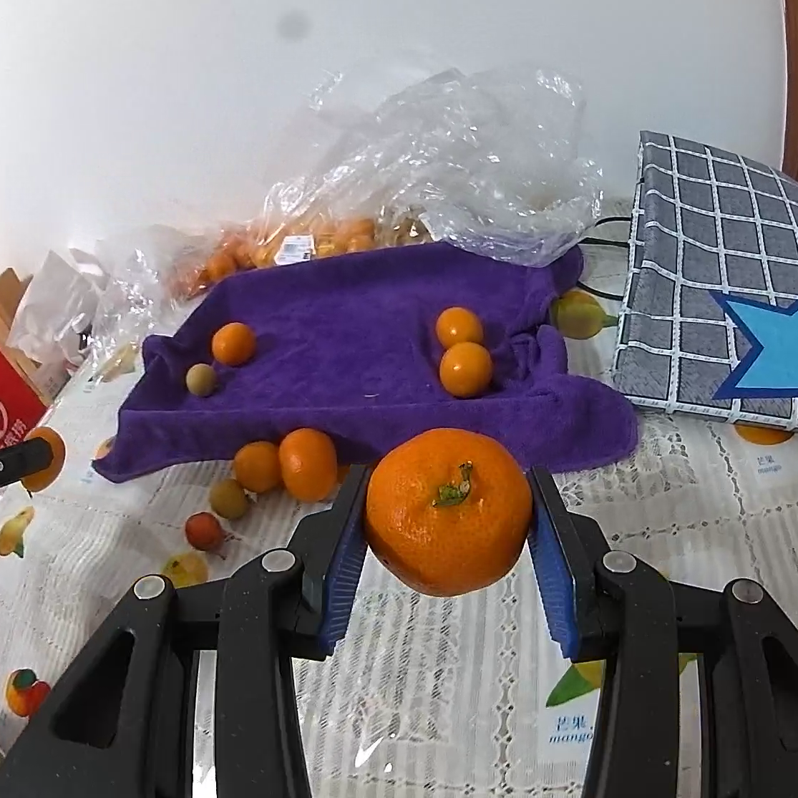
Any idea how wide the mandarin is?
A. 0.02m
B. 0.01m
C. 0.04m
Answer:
C
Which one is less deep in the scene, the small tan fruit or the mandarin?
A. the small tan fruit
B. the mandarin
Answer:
B
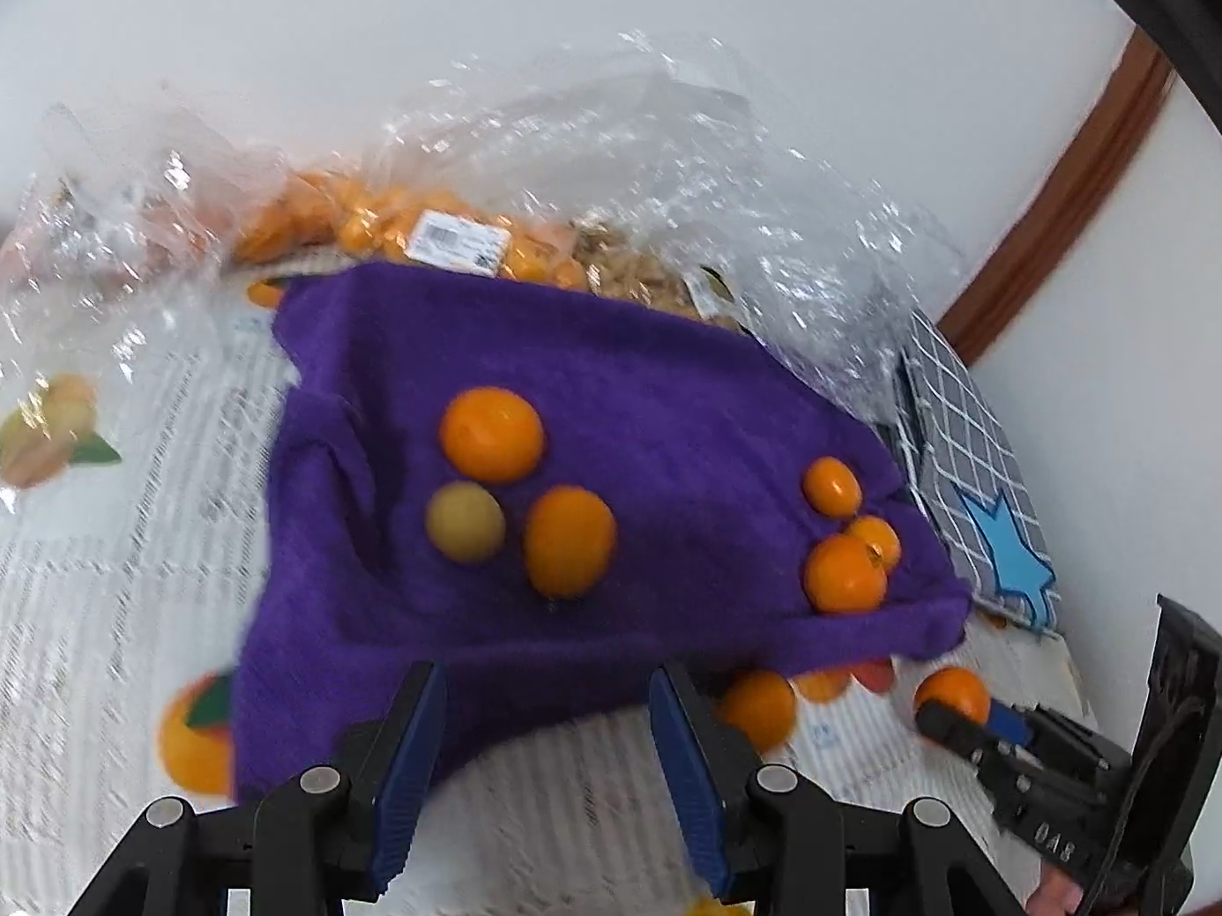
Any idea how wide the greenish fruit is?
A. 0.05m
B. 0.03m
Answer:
B
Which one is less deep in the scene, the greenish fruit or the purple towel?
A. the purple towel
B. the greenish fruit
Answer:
B
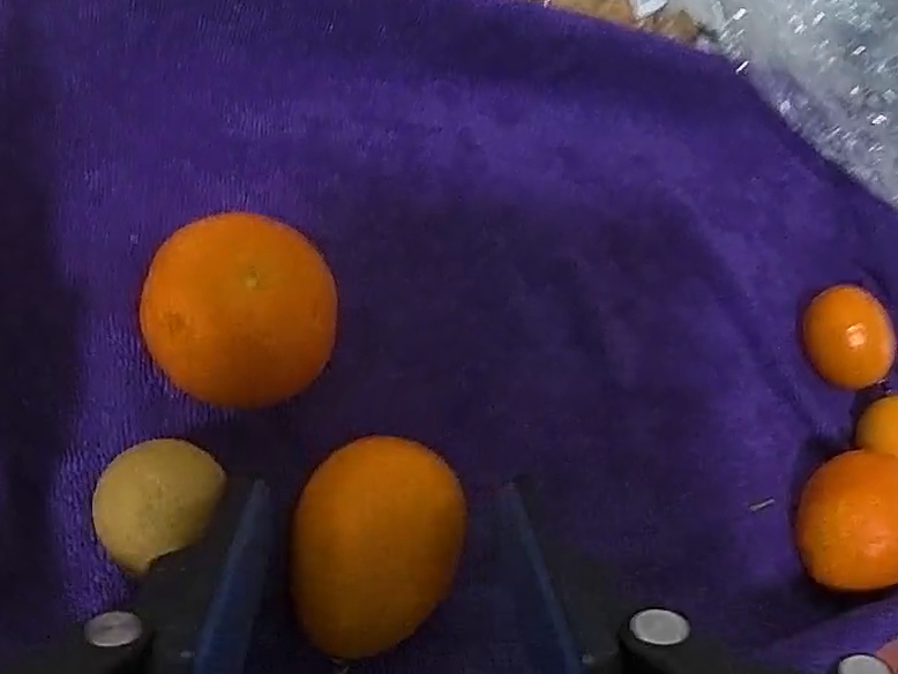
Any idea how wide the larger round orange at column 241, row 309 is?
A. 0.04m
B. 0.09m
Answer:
A
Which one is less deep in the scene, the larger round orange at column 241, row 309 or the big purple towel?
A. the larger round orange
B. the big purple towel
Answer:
A
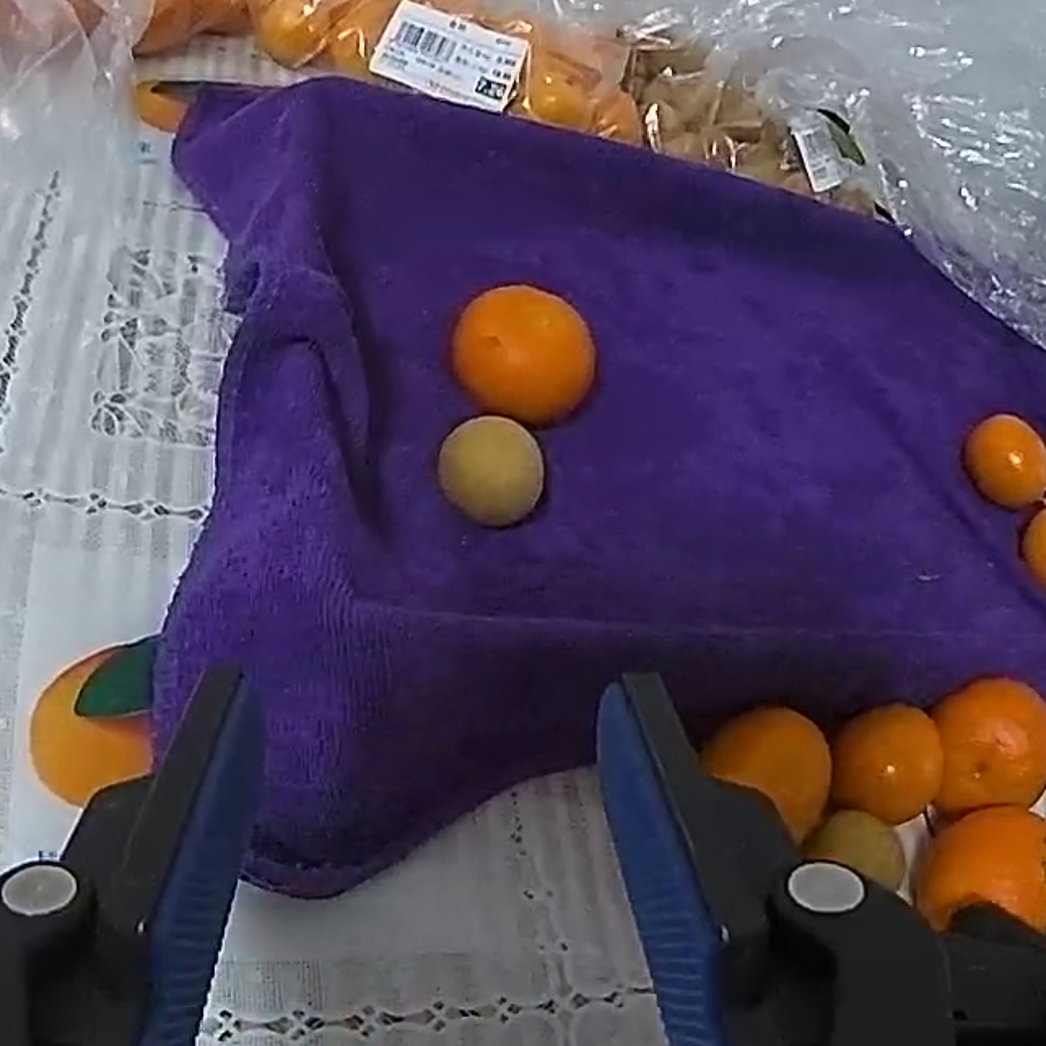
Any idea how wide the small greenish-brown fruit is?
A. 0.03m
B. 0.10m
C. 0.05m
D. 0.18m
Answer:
A
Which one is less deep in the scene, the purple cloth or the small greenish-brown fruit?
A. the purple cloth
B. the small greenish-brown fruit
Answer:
B
